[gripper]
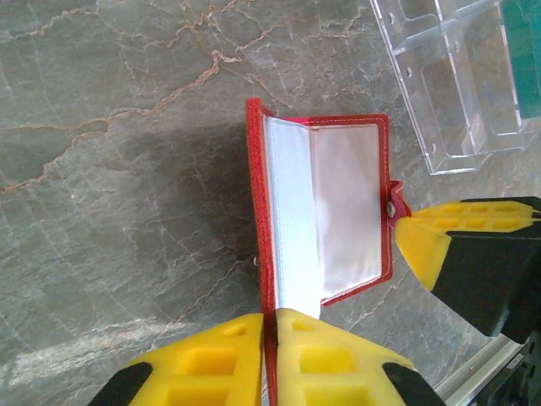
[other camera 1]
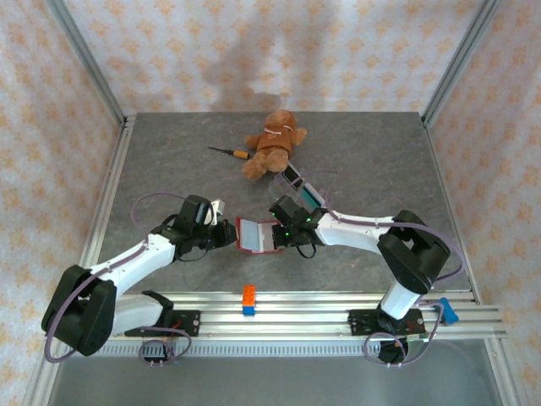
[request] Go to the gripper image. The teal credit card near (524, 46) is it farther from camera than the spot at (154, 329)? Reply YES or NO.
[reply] YES
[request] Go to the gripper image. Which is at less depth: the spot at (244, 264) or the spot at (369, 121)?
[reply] the spot at (244, 264)
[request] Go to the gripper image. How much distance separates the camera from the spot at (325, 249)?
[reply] about 17.9 cm
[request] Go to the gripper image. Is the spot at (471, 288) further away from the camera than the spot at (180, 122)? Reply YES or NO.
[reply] YES
